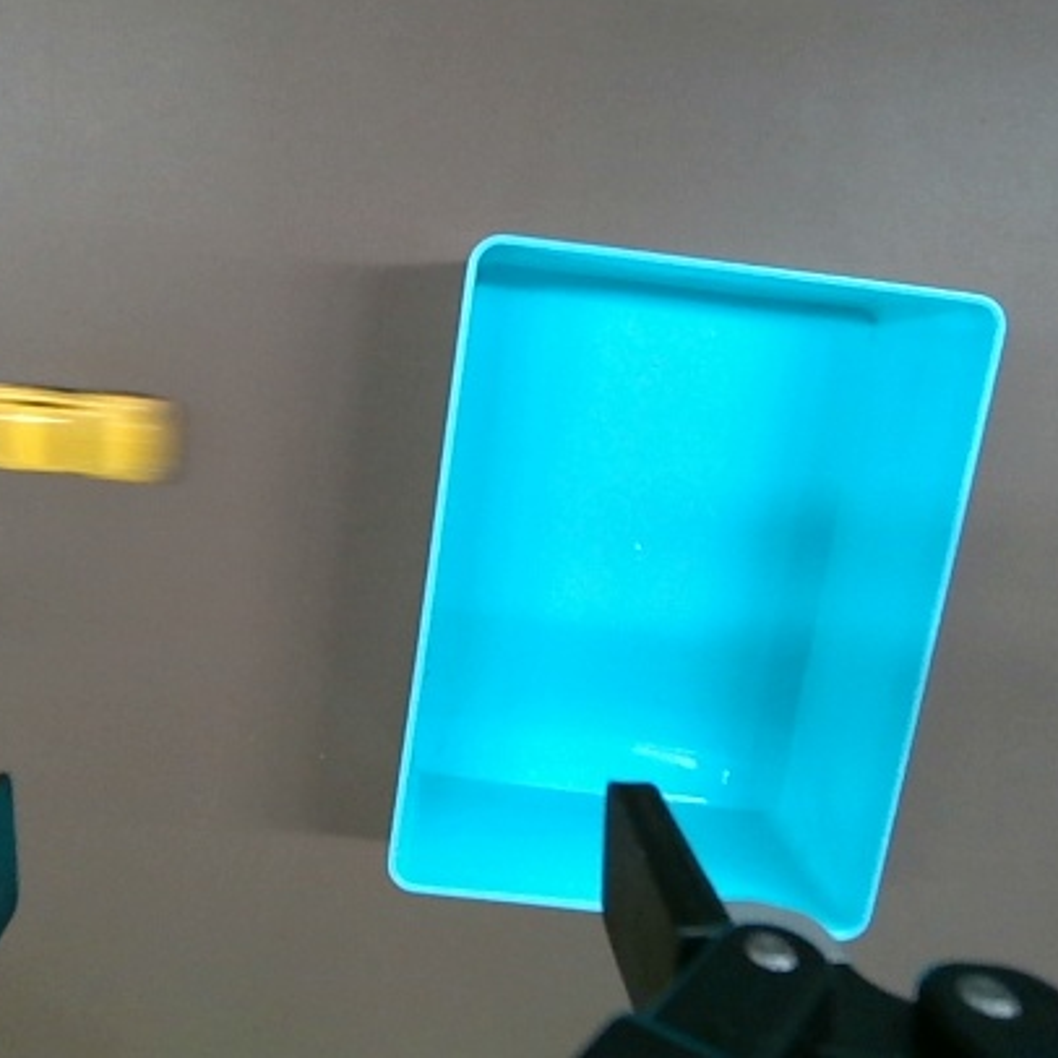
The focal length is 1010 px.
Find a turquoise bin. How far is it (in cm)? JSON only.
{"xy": [710, 459], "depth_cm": 56.0}
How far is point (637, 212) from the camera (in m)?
0.543
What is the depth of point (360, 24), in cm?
53.0
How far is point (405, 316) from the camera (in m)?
0.553
